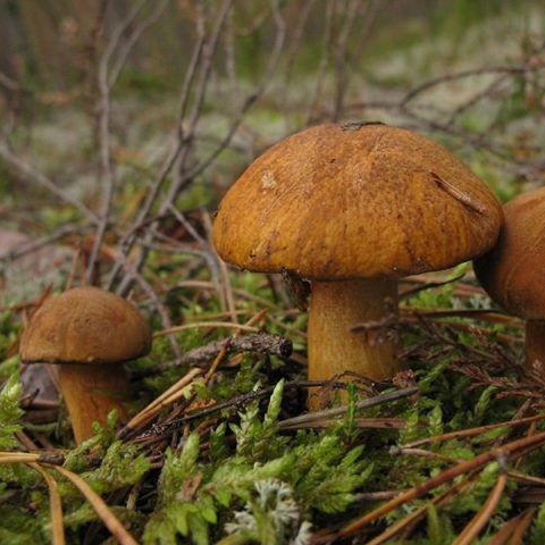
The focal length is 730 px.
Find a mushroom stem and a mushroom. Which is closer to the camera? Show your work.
Mushroom stem: pixel (340, 335), depth ≈ 20.9 cm
Mushroom: pixel (354, 229), depth ≈ 17.2 cm
Compare the depths: 17.2 < 20.9
Closer: mushroom
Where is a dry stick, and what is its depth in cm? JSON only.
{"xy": [466, 468], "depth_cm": 16.2}
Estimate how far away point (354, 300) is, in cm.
20.6
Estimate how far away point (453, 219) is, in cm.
17.7
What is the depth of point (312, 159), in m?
0.187
